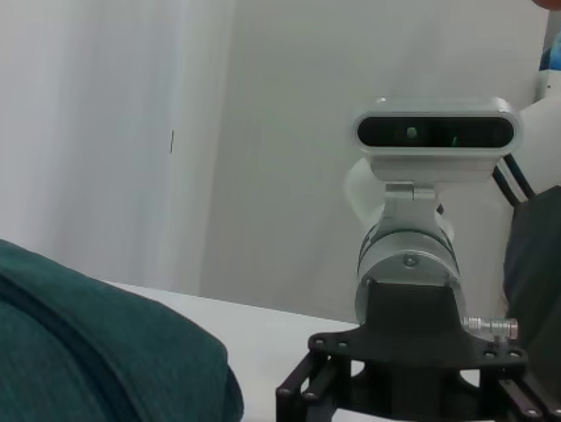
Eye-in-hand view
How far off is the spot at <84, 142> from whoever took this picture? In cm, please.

108 centimeters

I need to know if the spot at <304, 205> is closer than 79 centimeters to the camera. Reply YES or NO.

NO

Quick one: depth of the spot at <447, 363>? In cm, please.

37 centimeters

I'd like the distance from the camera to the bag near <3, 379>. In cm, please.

22 centimeters

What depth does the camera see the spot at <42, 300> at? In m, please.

0.26 meters

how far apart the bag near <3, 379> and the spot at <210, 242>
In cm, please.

169 centimeters

